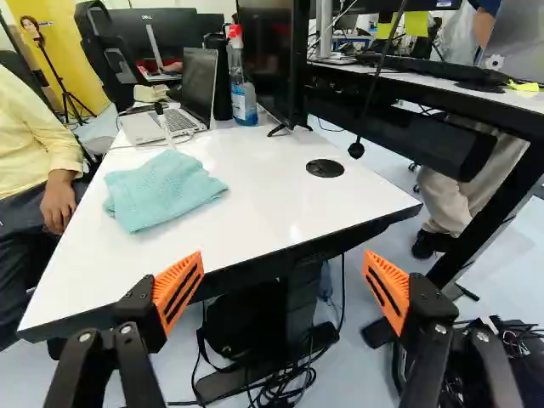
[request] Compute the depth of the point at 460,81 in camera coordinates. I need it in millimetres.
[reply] 446 mm.
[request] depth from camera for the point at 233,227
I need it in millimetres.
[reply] 334 mm.
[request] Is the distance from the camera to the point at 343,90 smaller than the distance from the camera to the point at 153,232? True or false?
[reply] False.
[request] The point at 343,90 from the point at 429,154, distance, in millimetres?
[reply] 323 mm.
